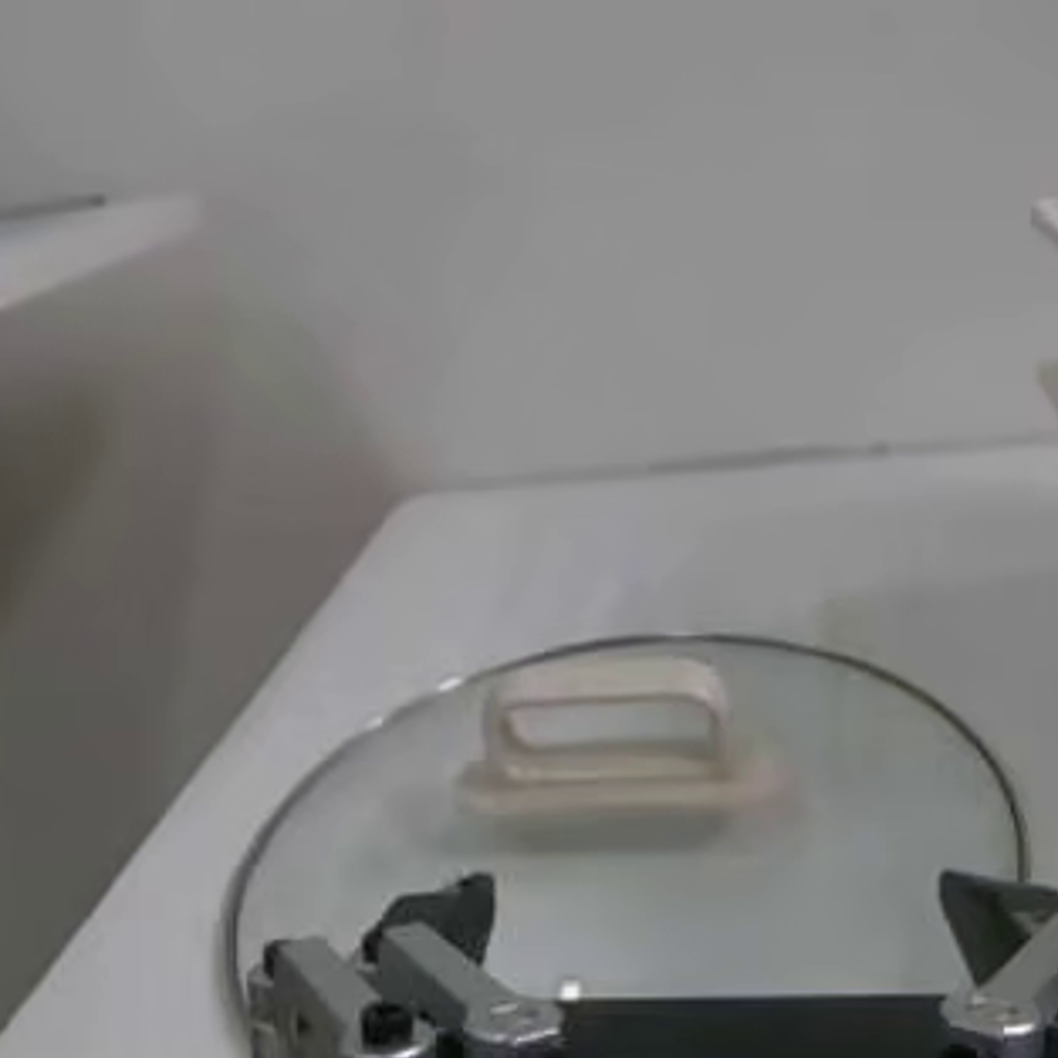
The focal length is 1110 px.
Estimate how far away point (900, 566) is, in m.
0.581
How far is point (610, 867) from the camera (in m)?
0.397
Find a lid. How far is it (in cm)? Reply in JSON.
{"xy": [714, 796], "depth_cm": 38.4}
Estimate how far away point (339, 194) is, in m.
0.680
